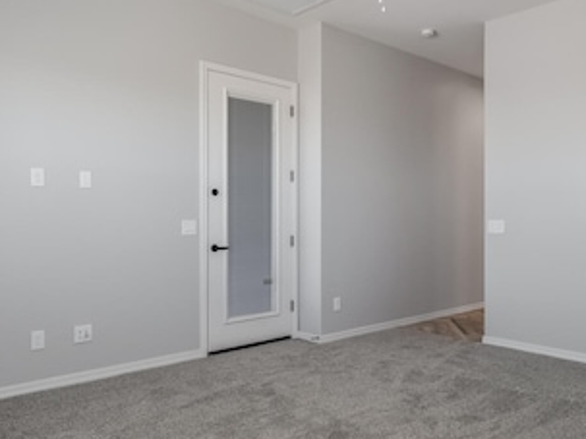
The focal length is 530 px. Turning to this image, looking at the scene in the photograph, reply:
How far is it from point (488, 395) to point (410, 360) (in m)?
0.91

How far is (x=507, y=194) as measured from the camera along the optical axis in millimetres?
4421

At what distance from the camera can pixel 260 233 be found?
15.8 feet

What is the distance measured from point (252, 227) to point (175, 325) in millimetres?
1062

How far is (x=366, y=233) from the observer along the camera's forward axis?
5218mm

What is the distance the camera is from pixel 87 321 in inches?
153

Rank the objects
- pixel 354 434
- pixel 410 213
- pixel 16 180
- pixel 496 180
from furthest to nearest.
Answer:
pixel 410 213 → pixel 496 180 → pixel 16 180 → pixel 354 434

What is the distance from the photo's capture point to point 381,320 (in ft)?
17.5

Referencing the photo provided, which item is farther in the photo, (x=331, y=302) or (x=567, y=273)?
(x=331, y=302)

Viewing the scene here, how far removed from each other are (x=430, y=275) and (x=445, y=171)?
1.22 m

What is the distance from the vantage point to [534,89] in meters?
4.24

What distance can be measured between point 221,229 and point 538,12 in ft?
10.4

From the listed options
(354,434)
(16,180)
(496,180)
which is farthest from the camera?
(496,180)

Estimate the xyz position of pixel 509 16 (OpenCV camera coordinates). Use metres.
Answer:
(1.88, -1.75, 4.41)

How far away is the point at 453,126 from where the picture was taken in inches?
239

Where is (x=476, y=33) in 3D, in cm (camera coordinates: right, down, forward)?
(176, -176, 488)

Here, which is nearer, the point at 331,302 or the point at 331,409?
the point at 331,409

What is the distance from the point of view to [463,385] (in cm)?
345

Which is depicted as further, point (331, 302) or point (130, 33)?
point (331, 302)

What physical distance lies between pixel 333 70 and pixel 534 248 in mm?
2405

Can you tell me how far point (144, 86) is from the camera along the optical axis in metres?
4.12

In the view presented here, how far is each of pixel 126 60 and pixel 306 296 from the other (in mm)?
2478

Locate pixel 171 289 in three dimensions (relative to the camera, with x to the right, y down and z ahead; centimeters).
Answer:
(-91, 54, 426)
